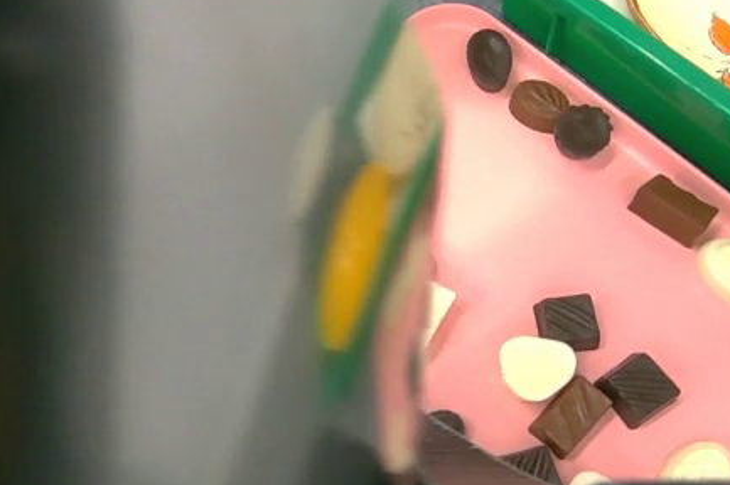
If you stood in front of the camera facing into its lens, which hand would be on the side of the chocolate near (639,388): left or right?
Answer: left
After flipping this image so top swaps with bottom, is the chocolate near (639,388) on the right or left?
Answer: right
